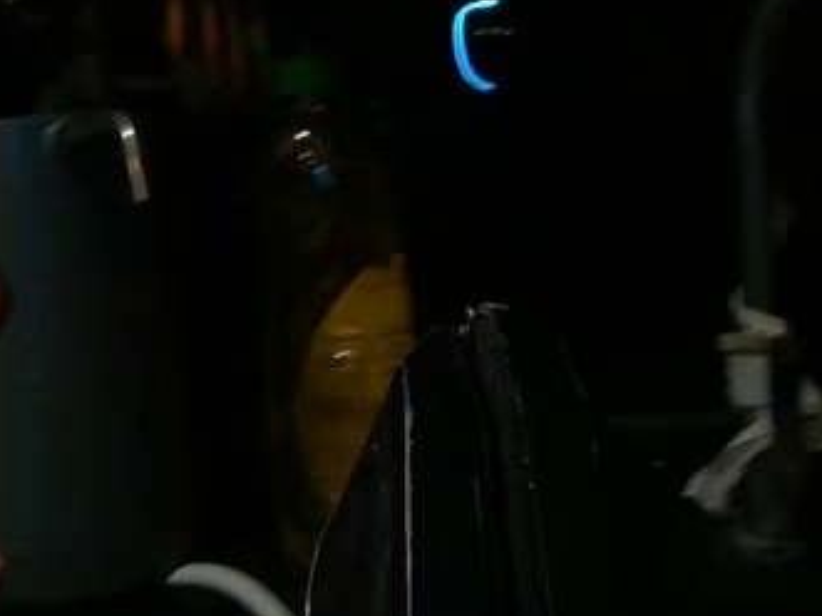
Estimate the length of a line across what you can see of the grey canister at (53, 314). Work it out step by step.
Actual size ≈ 23.4 cm
Edges: (20, 118), (101, 593)
Size in the image = √((101 - 20)² + (593 - 118)²) = 482 px
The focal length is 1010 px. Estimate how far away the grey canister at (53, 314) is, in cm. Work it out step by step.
Distance from the camera = focal length · actual size / size in the image = 1010 · 23.4 / 482 = 49.0 cm
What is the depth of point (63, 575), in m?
0.487
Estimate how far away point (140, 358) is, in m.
0.499
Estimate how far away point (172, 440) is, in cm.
51.5
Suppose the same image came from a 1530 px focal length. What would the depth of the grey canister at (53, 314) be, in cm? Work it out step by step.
Distance from the camera = focal length · actual size / size in the image = 1530 · 23.4 / 482 = 74.3 cm
